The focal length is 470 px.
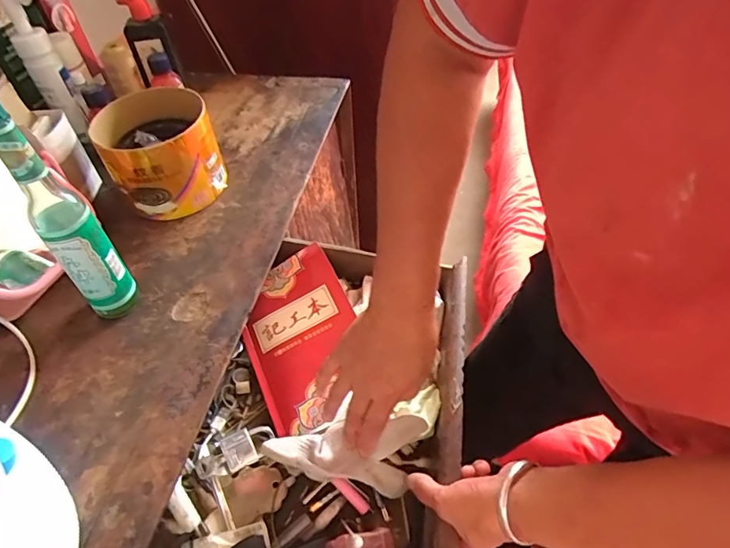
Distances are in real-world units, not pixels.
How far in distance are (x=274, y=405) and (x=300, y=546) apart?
142 millimetres

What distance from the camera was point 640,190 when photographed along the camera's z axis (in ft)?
0.802

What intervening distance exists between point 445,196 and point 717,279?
0.216 meters

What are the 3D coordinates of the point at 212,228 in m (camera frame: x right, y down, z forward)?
(-0.190, -0.056, 0.575)

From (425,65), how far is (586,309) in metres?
0.217

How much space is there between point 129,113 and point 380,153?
1.182ft

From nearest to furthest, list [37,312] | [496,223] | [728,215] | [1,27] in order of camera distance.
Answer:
[728,215]
[37,312]
[1,27]
[496,223]

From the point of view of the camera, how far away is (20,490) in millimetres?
332

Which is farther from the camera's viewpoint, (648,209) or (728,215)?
(648,209)

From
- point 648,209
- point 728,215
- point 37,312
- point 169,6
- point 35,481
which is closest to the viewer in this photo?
point 728,215

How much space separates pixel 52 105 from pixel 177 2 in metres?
0.503

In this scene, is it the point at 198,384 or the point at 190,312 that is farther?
the point at 190,312

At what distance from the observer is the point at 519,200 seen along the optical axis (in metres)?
1.138

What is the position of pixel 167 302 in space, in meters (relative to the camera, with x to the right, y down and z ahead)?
(-0.215, 0.031, 0.498)

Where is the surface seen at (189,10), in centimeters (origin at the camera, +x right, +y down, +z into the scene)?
(-40.1, -60.1, 105.5)

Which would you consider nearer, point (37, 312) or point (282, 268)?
point (37, 312)

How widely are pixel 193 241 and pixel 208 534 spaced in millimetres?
317

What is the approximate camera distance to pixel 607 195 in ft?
0.868

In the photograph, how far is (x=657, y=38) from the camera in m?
0.209

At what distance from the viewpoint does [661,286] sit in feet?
0.829

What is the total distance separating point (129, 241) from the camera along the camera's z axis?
22.31 inches

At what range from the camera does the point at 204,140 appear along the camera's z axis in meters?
0.553

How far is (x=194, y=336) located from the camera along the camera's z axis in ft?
1.556
